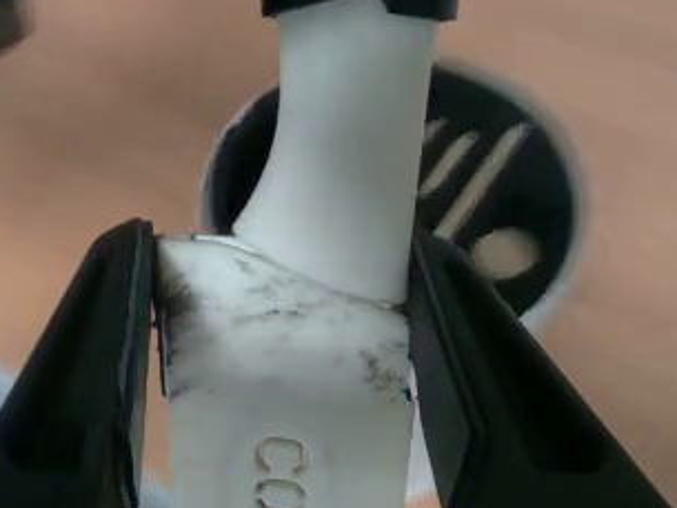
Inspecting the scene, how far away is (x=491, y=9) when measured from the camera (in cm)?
66.2

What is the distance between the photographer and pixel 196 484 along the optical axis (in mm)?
121

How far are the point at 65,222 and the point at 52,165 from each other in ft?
0.226

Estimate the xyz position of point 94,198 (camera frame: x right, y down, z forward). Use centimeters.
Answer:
(-19.9, -4.6, 57.3)

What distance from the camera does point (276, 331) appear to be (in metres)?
0.116

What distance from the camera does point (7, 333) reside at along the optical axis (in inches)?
19.87

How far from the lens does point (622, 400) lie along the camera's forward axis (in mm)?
445

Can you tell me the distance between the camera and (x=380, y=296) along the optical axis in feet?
0.385

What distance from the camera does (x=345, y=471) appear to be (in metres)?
0.123

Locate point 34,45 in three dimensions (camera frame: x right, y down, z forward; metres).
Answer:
(-0.303, -0.209, 0.691)

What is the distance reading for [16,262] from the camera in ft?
1.771

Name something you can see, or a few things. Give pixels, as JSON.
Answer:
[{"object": "holder", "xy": [527, 136]}]
